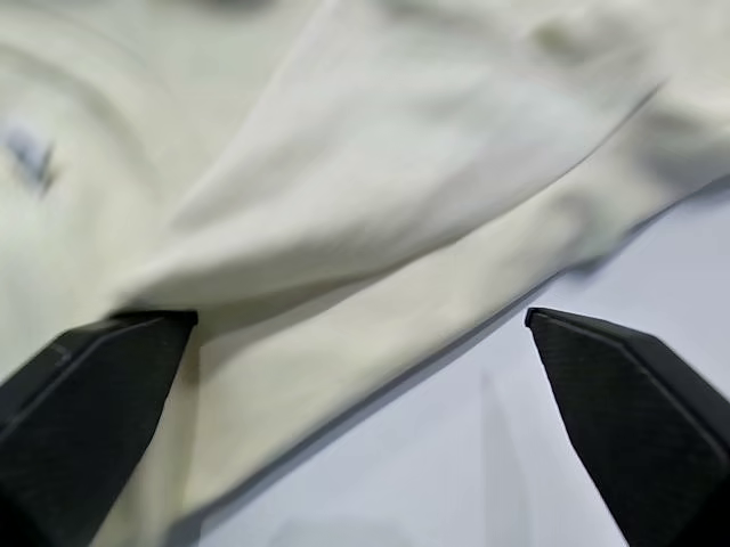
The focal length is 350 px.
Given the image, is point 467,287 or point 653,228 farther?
point 653,228

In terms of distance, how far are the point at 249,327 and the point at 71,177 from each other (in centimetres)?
7.4

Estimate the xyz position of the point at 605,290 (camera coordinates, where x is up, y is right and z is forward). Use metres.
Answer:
(0.001, 0.097, 0.141)

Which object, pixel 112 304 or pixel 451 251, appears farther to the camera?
pixel 451 251

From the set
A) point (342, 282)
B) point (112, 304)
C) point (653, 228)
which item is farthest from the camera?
point (653, 228)

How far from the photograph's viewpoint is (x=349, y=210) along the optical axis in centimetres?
9.5

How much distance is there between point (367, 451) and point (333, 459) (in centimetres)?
1.1

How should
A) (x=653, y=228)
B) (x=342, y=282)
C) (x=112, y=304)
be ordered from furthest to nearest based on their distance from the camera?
(x=653, y=228)
(x=342, y=282)
(x=112, y=304)

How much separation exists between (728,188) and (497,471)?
0.565 ft

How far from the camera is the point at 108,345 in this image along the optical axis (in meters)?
0.07

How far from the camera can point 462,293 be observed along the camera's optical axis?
0.11m

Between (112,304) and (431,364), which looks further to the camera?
(431,364)

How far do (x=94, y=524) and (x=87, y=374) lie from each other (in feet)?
0.09

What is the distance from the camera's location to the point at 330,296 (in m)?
0.10

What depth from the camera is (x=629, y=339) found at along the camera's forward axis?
0.07m

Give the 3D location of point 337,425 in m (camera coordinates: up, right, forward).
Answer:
(-0.044, -0.009, 0.113)

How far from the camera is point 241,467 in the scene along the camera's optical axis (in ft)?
0.33

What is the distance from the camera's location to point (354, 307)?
0.10m

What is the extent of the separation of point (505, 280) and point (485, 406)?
0.04 m

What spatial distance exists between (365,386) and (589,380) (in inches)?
2.18

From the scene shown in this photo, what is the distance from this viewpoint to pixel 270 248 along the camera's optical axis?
86 millimetres

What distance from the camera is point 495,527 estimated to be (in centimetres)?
11.4

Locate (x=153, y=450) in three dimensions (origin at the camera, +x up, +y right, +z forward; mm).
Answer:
(-43, -57, 94)
